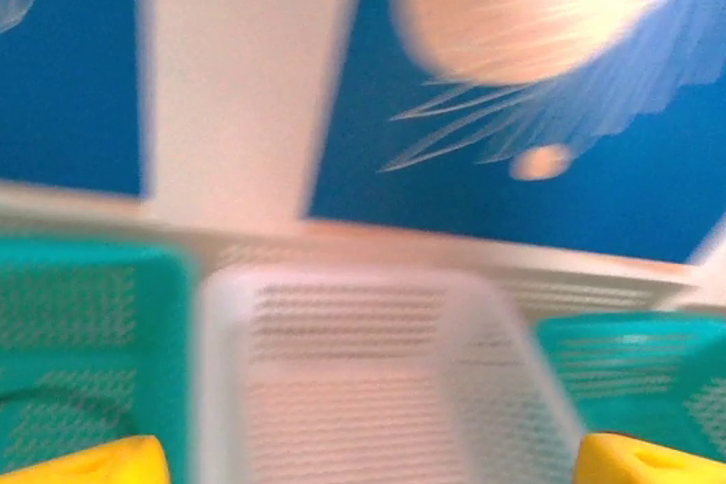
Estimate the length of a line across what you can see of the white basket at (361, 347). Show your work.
Actual size ~ 26.5 cm
Edges: (201, 428), (579, 428)
Size in the image = 579 - 201 = 378 px
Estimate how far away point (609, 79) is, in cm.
40.5
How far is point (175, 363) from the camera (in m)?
0.36
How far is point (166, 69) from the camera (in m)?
0.36
